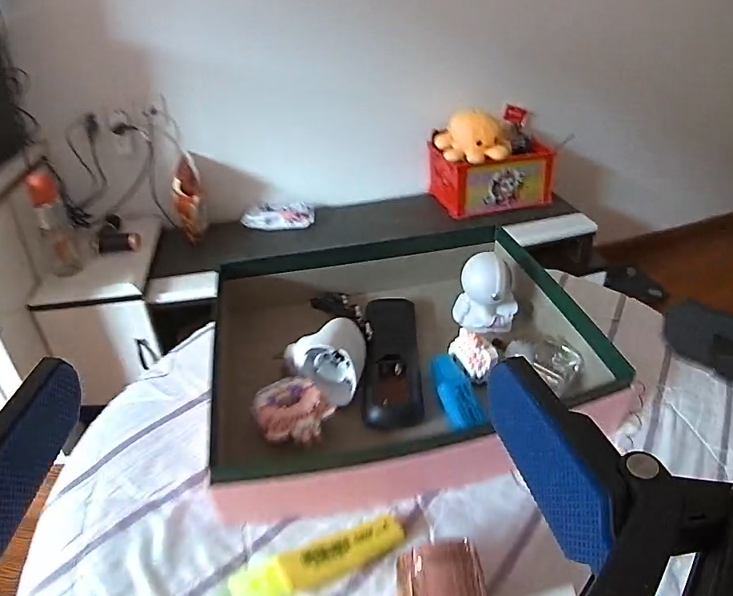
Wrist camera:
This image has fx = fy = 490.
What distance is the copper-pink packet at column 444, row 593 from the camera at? About 0.21 m.
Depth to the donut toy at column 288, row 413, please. About 0.33 m.
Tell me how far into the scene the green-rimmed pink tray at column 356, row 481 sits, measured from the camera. About 0.28 m.
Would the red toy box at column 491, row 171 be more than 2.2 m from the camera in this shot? No.
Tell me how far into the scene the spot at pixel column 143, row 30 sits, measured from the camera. About 1.04 m.
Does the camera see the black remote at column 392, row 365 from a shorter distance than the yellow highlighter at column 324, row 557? No.
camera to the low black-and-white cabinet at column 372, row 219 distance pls About 1.34 m.
